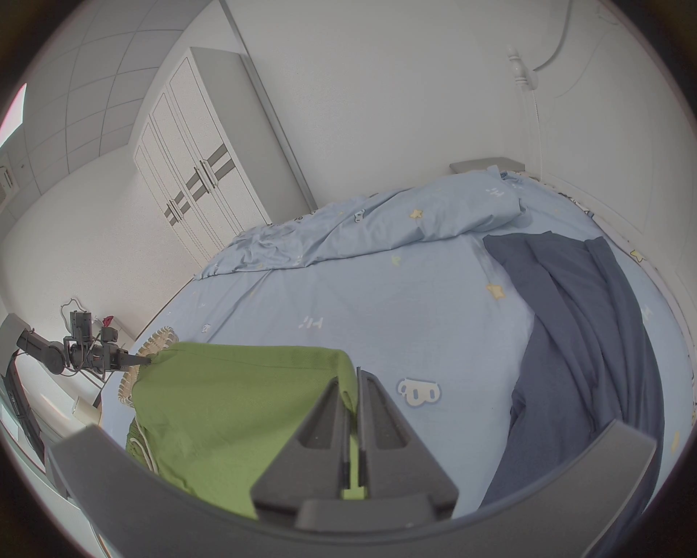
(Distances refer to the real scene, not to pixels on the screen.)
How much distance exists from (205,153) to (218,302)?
1.181 m

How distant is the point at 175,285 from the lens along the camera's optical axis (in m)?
2.415

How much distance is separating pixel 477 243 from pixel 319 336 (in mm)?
379

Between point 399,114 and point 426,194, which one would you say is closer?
point 426,194

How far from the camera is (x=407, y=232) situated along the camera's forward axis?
44.2 cm

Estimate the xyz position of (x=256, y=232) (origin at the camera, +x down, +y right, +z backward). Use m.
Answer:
(-0.281, -0.541, -1.037)

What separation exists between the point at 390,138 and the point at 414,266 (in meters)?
1.197

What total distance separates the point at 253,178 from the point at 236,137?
31.4 cm

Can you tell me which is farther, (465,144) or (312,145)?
(312,145)

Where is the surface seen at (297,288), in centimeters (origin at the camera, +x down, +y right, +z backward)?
(2.3, -13.1, -47.7)

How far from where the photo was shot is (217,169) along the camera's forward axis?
104.0 cm

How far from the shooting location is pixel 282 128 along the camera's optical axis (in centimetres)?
121.2

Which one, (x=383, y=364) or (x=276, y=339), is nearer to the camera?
(x=383, y=364)

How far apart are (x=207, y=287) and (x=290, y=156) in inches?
48.00

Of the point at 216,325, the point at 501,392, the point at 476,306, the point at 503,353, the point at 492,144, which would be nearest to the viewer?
the point at 501,392

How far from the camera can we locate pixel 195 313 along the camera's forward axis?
611 millimetres

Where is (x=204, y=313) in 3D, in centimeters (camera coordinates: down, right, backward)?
(12.2, -51.5, -57.4)

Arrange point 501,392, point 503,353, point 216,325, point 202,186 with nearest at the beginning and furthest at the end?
point 501,392 → point 503,353 → point 216,325 → point 202,186

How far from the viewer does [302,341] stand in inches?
12.83

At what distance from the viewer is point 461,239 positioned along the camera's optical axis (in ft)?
1.284

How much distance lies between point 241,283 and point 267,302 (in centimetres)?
25.6

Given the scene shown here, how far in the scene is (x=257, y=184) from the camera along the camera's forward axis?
112.1 cm

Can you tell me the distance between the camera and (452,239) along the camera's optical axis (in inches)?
15.83
